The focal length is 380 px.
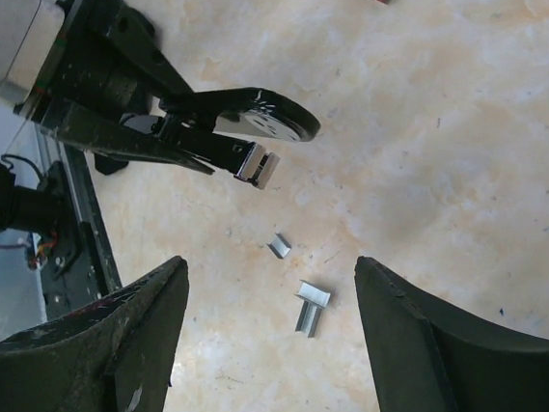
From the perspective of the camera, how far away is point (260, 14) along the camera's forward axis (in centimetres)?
41.3

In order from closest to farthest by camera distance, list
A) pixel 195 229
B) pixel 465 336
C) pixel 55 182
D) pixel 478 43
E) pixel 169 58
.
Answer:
pixel 465 336
pixel 478 43
pixel 195 229
pixel 169 58
pixel 55 182

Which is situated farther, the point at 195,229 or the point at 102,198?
the point at 102,198

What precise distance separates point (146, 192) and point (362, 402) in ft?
1.103

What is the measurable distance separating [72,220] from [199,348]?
0.306m

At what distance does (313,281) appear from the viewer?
0.974 ft

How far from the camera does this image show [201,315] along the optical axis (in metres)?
0.359

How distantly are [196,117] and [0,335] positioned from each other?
1.954 ft

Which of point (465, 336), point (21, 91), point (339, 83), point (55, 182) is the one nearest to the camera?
point (465, 336)

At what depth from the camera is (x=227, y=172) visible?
385mm

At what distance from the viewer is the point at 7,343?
2.74 inches

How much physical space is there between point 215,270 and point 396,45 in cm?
25.2

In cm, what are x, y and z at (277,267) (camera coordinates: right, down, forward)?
(0.3, 5.2, 32.0)

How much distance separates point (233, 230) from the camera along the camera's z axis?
361 mm

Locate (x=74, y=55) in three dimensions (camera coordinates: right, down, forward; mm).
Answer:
(-101, -76, 194)

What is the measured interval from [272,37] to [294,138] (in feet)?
0.864

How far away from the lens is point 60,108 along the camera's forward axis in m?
0.189

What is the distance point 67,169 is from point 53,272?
0.168m

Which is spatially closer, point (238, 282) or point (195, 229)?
point (238, 282)

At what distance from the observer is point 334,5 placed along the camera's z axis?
352 mm

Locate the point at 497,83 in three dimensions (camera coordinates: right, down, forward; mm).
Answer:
(149, -82, 249)

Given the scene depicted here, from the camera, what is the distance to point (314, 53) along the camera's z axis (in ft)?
1.157

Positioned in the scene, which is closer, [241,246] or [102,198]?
[241,246]
